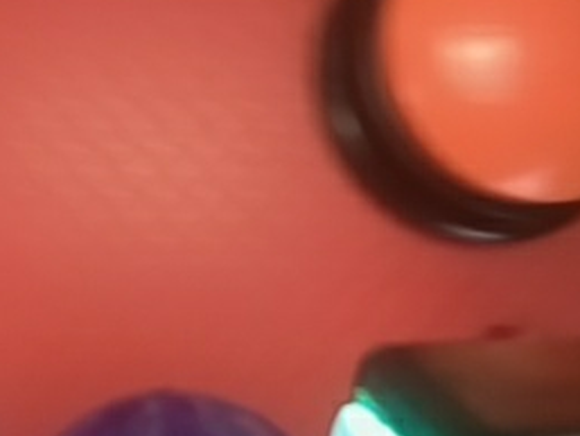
Measured point to point, the surface at x=269, y=251 and the surface at x=545, y=141 are 2.7 inches apart.
Measured point to point, the surface at x=323, y=48 and the surface at x=549, y=129 are 2.2 inches apart.
Measured point to point, the surface at x=445, y=211 and the surface at x=556, y=186 are 1.0 inches apart.
The surface at x=269, y=251 lies at roughly 7.6 inches from the camera.
The surface at x=549, y=129 sits 6.7 inches from the camera.
The camera is separated from the surface at x=323, y=48 by 7.5 inches.
The depth of the surface at x=545, y=141 is 6.7 inches.
The distance between the lens and the surface at x=556, y=186 is 6.8 inches.
